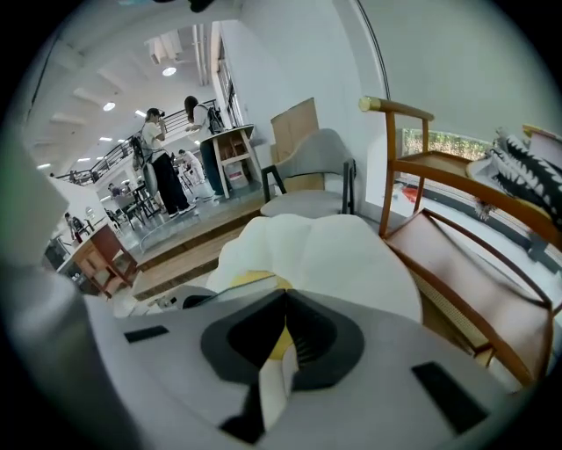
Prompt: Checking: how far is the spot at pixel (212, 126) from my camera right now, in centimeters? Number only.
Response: 134.1

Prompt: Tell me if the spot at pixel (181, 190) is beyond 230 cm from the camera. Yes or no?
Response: No

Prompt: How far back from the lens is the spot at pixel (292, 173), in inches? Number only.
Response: 33.9

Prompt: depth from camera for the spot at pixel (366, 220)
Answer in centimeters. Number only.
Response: 69.8

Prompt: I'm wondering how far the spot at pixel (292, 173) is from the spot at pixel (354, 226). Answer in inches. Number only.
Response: 25.0

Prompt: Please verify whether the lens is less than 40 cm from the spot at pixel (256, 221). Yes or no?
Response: No

